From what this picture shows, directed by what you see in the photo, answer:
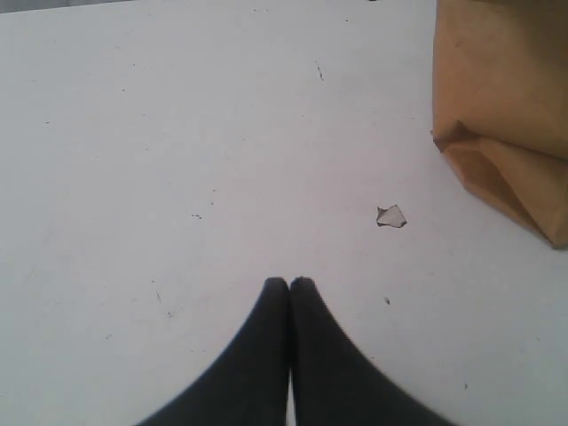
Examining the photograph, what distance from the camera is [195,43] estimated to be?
512 millimetres

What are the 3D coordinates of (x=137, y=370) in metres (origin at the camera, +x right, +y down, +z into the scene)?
(-0.075, 0.091, 0.226)

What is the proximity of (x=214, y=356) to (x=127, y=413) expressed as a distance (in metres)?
0.047

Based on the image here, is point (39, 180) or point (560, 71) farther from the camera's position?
point (39, 180)

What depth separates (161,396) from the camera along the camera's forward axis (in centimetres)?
21.6

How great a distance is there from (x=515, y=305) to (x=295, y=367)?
204 mm

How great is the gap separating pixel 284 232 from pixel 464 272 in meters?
0.114

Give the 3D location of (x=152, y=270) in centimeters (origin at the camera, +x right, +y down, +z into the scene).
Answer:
(-8.1, 4.8, 27.3)

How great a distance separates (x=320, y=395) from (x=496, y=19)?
0.847 feet

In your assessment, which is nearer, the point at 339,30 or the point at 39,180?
the point at 39,180

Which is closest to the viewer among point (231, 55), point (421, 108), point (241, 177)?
point (241, 177)

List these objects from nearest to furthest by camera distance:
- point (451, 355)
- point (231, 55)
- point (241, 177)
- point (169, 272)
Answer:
point (451, 355) → point (169, 272) → point (241, 177) → point (231, 55)

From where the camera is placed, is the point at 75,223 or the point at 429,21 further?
the point at 429,21

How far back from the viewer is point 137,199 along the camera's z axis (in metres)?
0.321

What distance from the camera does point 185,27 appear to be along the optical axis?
1.787 feet

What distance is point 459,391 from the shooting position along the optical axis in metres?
0.214

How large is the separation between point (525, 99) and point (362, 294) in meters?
0.150

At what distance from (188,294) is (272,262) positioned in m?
0.054

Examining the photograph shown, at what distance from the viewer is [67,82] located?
0.456 meters

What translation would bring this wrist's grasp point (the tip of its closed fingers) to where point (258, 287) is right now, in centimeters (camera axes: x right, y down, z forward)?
(-1.6, 2.4, 14.1)

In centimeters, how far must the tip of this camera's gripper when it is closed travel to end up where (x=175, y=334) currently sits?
14.2

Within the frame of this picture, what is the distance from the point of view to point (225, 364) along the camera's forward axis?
0.249ft

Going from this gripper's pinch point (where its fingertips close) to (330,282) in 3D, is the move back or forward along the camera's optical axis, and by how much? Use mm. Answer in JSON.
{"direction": "forward", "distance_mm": 142}

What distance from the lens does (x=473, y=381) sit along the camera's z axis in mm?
218

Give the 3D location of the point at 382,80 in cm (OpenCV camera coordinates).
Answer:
(9.9, -11.1, 43.3)

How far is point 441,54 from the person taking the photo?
301 mm

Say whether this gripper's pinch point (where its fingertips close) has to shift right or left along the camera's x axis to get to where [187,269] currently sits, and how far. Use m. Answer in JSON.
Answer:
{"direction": "left", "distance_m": 0.061}
